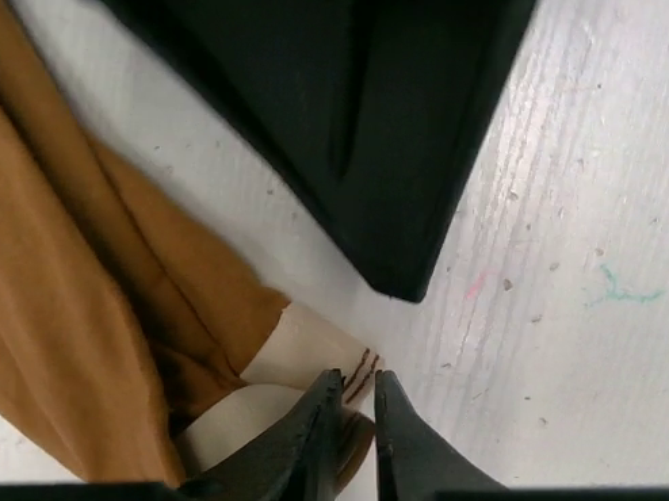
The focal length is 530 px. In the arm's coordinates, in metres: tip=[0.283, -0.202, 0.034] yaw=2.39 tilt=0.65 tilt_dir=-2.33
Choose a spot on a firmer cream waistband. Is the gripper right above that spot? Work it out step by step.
Firmer cream waistband: pixel (302, 352)
Where the gripper would land: (361, 368)
Gap right in the picture: about -0.017 m
Gap up in the picture: about 0.006 m
Picture right, in the arm's axes = (cos(yaw), sin(yaw)) = (cos(2.39), sin(2.39)) = (-0.731, 0.683)
Picture up, in the arm's axes = (-sin(yaw), cos(yaw)) = (-0.683, -0.731)
Move = gap right * picture right + gap up * picture up = -0.017 * (-0.731, 0.683) + 0.006 * (-0.683, -0.731) = (0.008, -0.016) m
New position = tip + move = (0.283, -0.202) + (0.008, -0.016) = (0.291, -0.218) m
Length of the move = sqrt(0.008^2 + (-0.016)^2) = 0.018 m
Lined up (within 0.02 m)? 0.018 < 0.02, so yes
